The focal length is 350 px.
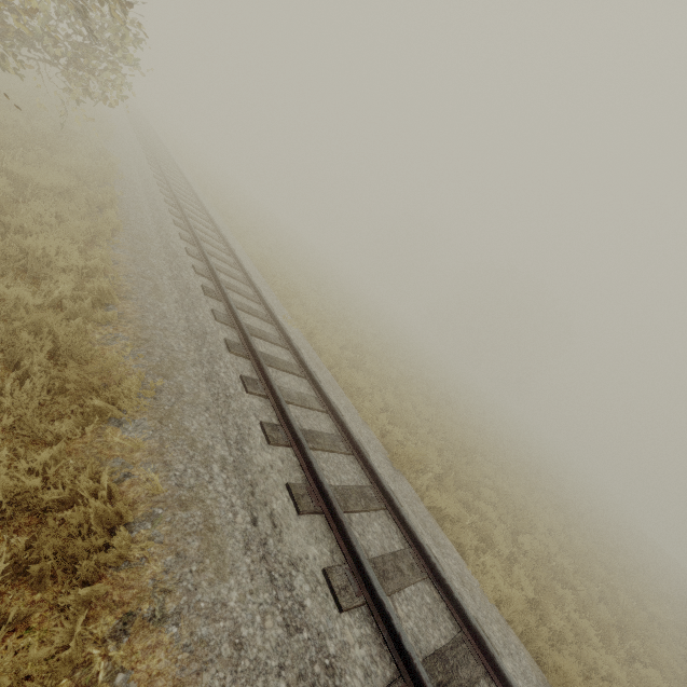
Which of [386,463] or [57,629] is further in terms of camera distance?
[386,463]

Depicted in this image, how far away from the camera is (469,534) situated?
312 inches

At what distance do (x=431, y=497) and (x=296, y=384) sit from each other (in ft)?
12.9

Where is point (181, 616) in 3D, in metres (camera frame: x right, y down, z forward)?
(-1.28, 2.15, 2.73)

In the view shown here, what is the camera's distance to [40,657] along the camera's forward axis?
210 centimetres

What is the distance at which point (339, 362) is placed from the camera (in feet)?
37.2

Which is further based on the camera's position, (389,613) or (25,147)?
(25,147)

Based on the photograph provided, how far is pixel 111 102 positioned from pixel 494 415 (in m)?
30.4

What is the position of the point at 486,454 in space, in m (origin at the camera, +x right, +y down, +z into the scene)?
(6.67, 5.15, 16.05)

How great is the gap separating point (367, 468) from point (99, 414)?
4086 mm

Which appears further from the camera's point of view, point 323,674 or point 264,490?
point 264,490

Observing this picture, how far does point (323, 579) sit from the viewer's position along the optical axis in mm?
3655

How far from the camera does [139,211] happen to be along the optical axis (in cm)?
983

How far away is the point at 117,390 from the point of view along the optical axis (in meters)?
3.97

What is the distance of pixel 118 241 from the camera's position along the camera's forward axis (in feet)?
24.3

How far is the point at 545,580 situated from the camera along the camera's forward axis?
824cm

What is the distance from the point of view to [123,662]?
8.09 feet

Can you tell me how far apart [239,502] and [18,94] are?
1589cm

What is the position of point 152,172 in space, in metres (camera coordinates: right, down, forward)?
(-8.17, -7.35, 14.75)

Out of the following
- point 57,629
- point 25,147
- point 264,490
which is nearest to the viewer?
point 57,629

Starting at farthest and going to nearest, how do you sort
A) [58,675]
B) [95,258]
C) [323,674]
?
[95,258], [323,674], [58,675]
